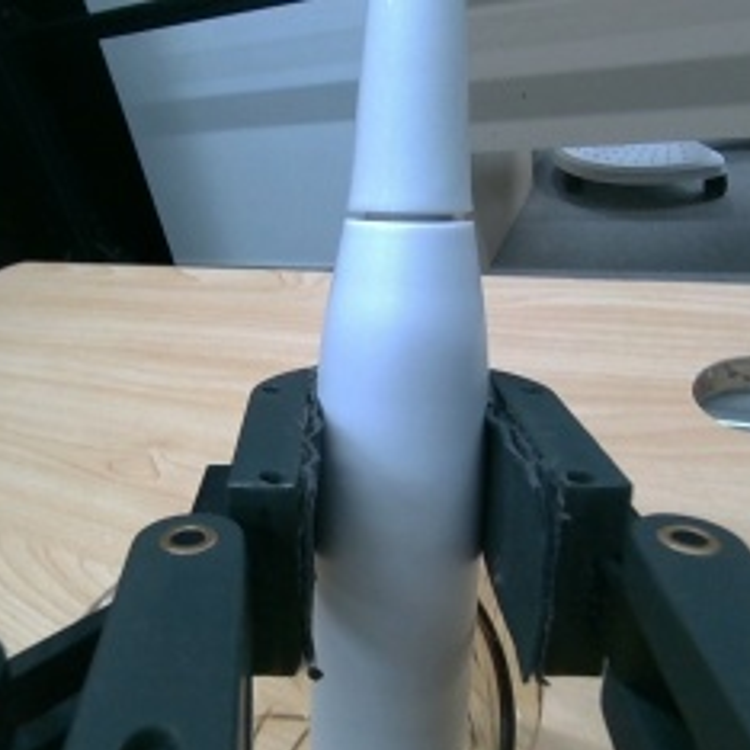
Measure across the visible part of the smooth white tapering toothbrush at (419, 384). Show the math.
Real size ≈ 2.2 cm
Opposite edges: (318, 383), (485, 386)
Size in pixels = √((485 - 318)² + (386 - 383)²) = 167 px
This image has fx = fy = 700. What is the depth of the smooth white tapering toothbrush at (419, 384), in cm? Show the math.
Distance = focal length · real size / size in pixels = 700 · 2.2 / 167 = 9.2 cm
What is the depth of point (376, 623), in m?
0.09
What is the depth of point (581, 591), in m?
0.07
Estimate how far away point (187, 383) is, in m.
0.37
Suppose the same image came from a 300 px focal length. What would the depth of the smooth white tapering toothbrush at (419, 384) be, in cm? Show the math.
Distance = focal length · real size / size in pixels = 300 · 2.2 / 167 = 4.0 cm
